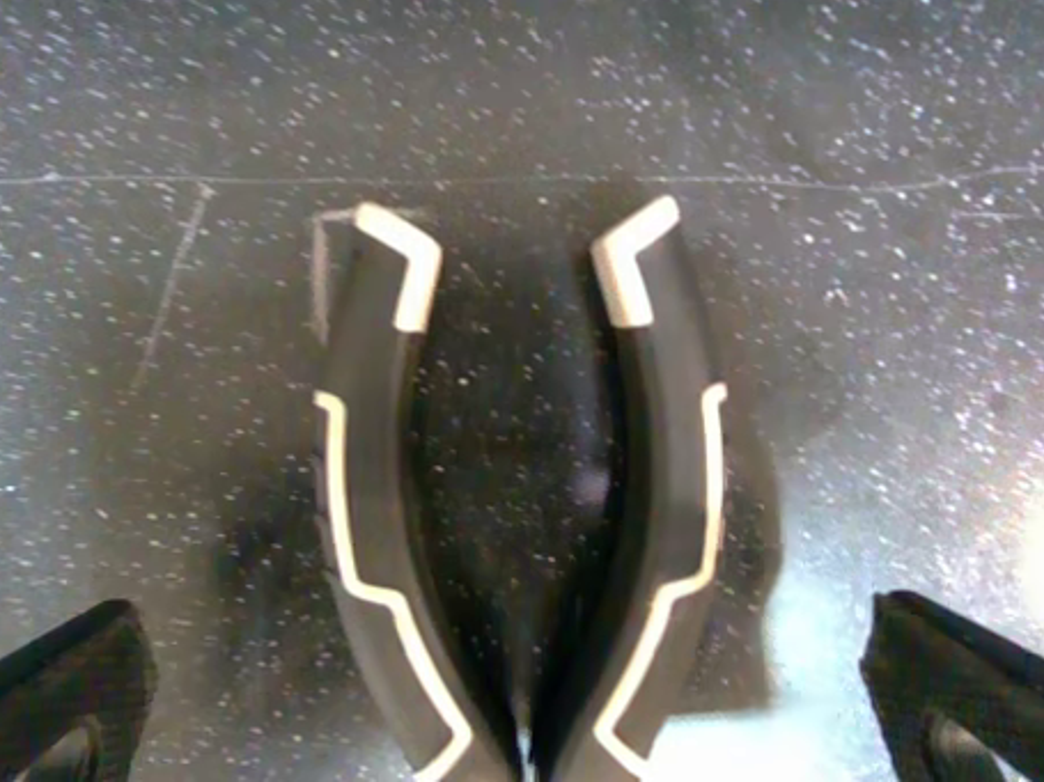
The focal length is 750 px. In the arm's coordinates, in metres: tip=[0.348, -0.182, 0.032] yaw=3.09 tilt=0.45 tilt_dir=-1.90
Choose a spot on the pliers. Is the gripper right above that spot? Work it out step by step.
Pliers: pixel (384, 485)
Where the gripper would land: (484, 595)
Offset right in the picture ≈ -0.015 m
Offset up in the picture ≈ 0.020 m
Picture right, in the arm's axes = (cos(yaw), sin(yaw)) = (cos(3.09), sin(3.09)) = (-0.999, 0.052)
Picture up, in the arm's axes = (-sin(yaw), cos(yaw)) = (-0.052, -0.999)
Move = offset right × picture right + offset up × picture up = -0.015 × (-0.999, 0.052) + 0.020 × (-0.052, -0.999) = (0.014, -0.021) m
Goal = tip + move = (0.348, -0.182) + (0.014, -0.021) = (0.362, -0.203) m
Length of the move = √(0.014² + (-0.021)²) = 0.025 m
Lined up (within 0.02 m)? 0.025 ≥ 0.02, so no
